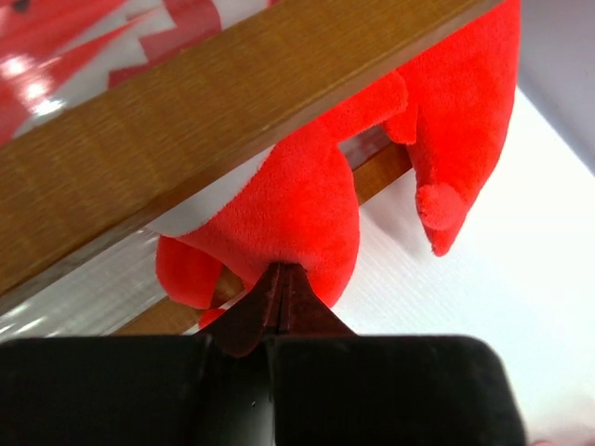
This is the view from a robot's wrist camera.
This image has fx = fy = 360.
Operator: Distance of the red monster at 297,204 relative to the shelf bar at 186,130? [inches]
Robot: 2.8 in
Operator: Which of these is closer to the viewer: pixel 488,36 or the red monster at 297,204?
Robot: The red monster at 297,204
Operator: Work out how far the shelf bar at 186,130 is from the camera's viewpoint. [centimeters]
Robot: 5.9 cm
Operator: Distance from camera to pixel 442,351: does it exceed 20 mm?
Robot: Yes
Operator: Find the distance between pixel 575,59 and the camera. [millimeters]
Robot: 233 mm
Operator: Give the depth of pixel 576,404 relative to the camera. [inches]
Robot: 10.9 in
